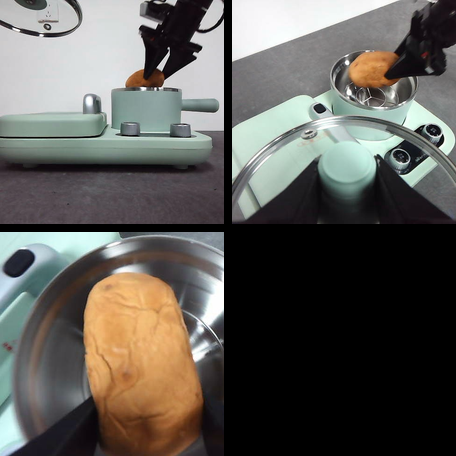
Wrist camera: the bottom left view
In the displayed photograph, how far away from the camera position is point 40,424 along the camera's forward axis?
0.16 meters

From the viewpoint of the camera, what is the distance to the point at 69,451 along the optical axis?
0.291 ft

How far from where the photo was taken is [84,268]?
166mm

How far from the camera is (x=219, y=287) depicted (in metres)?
0.16

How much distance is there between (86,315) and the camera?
0.12m

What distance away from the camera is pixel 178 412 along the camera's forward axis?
10.0 centimetres

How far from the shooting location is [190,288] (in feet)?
0.55

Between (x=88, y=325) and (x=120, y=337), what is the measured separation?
18mm

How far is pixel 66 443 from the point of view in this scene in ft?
0.28

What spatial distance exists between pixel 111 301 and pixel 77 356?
0.08 m

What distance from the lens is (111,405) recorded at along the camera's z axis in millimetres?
102

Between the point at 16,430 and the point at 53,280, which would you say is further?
the point at 16,430

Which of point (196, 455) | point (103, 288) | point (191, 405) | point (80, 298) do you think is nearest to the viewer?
point (191, 405)

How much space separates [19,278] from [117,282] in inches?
3.55

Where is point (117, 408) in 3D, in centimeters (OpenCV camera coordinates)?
(0.2, 2.3, 10.2)

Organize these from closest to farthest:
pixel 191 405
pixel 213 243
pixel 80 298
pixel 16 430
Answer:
pixel 191 405, pixel 80 298, pixel 16 430, pixel 213 243

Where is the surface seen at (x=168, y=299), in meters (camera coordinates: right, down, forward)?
(0.025, -0.019, 0.118)

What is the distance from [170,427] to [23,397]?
9.0 cm

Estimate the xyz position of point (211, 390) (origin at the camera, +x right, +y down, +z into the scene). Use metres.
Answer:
(0.065, 0.031, 0.174)

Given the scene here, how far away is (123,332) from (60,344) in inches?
3.07

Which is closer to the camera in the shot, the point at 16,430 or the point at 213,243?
the point at 16,430

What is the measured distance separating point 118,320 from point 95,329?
1.0 centimetres

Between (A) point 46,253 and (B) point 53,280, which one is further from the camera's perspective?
(A) point 46,253
